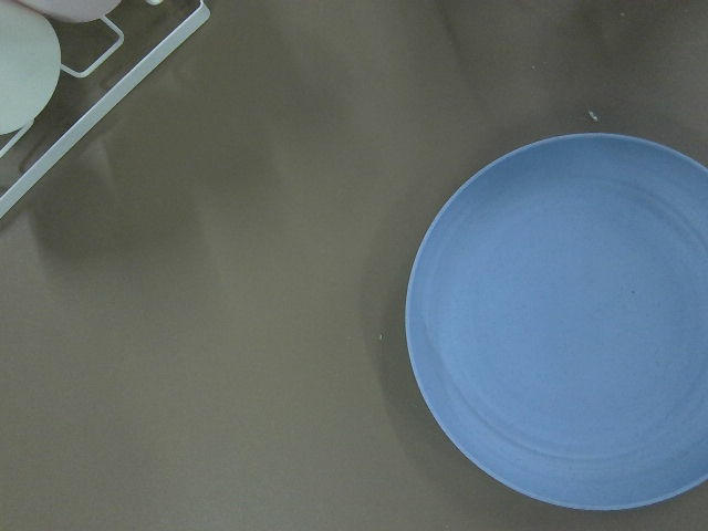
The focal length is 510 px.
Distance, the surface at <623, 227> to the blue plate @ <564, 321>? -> 7.2 cm
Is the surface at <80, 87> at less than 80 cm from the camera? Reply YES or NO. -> YES
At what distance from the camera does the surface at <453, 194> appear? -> 34.9 cm
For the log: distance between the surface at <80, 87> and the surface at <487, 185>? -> 29.8 cm
